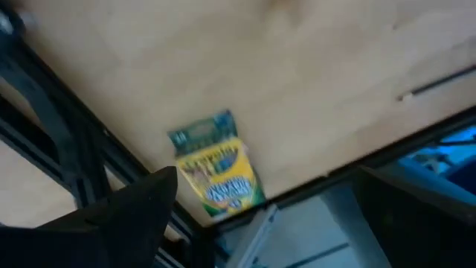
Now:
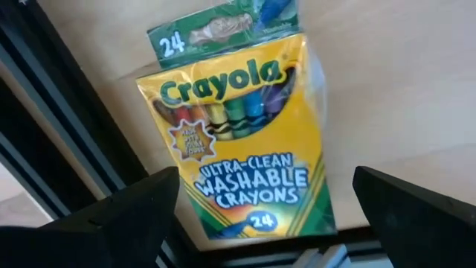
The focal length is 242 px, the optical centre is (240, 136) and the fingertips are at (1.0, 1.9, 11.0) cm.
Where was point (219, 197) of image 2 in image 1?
[215, 198]
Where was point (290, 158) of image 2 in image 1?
[241, 177]
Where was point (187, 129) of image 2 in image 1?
[198, 175]
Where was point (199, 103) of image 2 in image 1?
[202, 165]
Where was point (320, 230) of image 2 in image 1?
[259, 201]
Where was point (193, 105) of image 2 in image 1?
[199, 166]
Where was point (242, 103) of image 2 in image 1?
[220, 162]
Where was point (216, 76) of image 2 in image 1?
[208, 155]
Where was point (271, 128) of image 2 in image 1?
[232, 168]
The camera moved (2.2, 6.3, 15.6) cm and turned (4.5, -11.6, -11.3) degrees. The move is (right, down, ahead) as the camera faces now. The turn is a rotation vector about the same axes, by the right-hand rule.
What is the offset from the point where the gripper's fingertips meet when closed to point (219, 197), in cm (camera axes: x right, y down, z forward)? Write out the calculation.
Same point in image 1: (215, 198)
Lens distortion: small
Corrected for the turn = (215, 198) rotated by (-4.5, 11.6, 11.3) degrees = (250, 217)
Parallax in x = 250 − 219 = 31 px
Pixels from centre = 250 − 240 = 10 px
Depth = (focal length × move right − pixels from centre × move ahead) ÷ parallax = (242 × 2.2 − 10 × 15.6) ÷ 31 = (532.4 − 156) ÷ 31 = 376.4 ÷ 31 = 12.1 cm
Right of the camera = (x − centre x) × depth ÷ focal length = (219 − 240) × 12.1 ÷ 242 = -1.1 cm
Down from the camera = (y − centre y) × depth ÷ focal length = (197 − 136) × 12.1 ÷ 242 = 3.1 cm
Offset = (right, down, depth) − fingertips = (-1.1, 3.1, 12.1) − (1.0, 1.9, 11.0) = (-2.1, 1.2, 1.1) cm
If I closed now, would that point be between the fingertips? maybe
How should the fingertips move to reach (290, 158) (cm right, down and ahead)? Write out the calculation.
Same point in image 1: (241, 177)
Lens distortion: small
Corrected for the turn = (241, 177) rotated by (-4.5, 11.6, 11.3) degrees = (280, 202)
Parallax in y = 202 − 158 = 44 px
Pixels from centre = 202 − 136 = 66 px
Depth = (focal length × move down − pixels from centre × move ahead) ÷ parallax = (242 × 6.3 − 66 × 15.6) ÷ 44 = (1524.6 − 1029.6) ÷ 44 = 495 ÷ 44 = 11.2 cm
Right of the camera = (x − centre x) × depth ÷ focal length = (290 − 240) × 11.2 ÷ 242 = 2.3 cm
Down from the camera = (y − centre y) × depth ÷ focal length = (158 − 136) × 11.2 ÷ 242 = 1.0 cm
Offset = (right, down, depth) − fingertips = (2.3, 1.0, 11.2) − (1.0, 1.9, 11.0) = (1.3, -0.9, 0.2) cm
If I closed now, would that point be between the fingertips? yes
